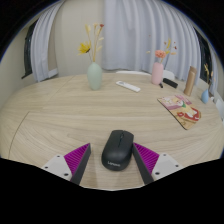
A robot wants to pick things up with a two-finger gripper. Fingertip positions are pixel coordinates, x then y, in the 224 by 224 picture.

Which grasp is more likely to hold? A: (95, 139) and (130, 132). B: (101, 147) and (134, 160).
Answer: B

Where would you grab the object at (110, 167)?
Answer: [[101, 146], [134, 153]]

